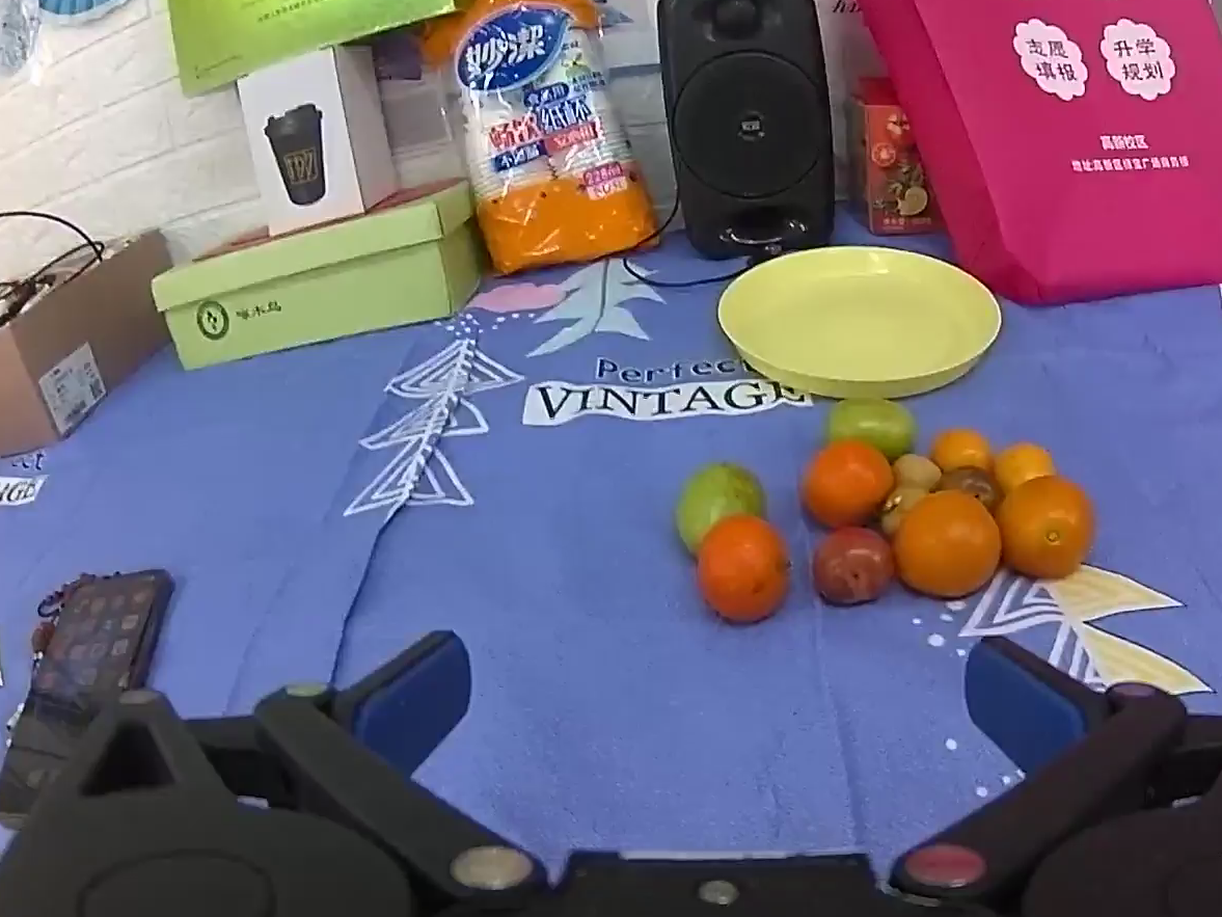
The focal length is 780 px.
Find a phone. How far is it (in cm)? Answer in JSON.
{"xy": [101, 651], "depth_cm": 29.0}
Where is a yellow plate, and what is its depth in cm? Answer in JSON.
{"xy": [833, 319], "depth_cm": 51.7}
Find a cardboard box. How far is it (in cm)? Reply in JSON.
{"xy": [60, 361], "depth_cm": 49.9}
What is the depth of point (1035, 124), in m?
0.494
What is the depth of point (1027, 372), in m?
0.448
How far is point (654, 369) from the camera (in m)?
0.489
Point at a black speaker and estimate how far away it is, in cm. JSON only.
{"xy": [747, 99], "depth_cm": 55.0}
